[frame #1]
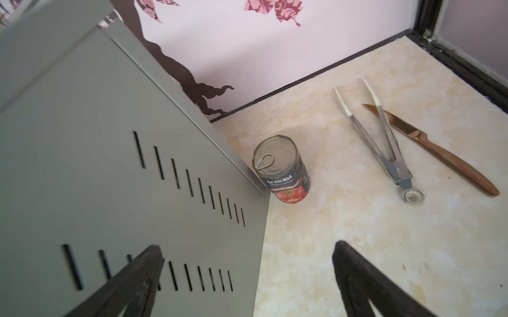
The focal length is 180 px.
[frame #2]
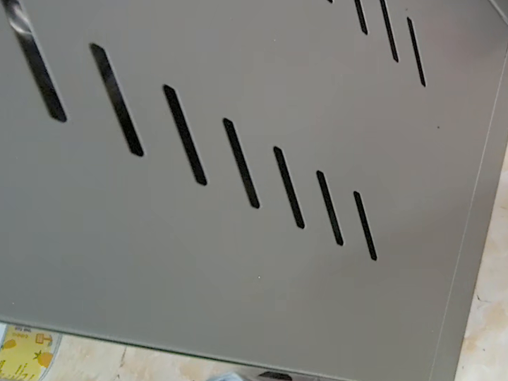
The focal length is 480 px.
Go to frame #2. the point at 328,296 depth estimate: 18.0 centimeters
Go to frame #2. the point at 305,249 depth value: 17.4 centimeters
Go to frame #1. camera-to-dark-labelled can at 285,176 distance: 25.8 centimeters
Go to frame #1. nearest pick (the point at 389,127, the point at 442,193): the point at 442,193
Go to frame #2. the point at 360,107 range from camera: 18.4 centimeters
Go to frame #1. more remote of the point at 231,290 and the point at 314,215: the point at 314,215
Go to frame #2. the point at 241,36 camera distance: 15.7 centimeters
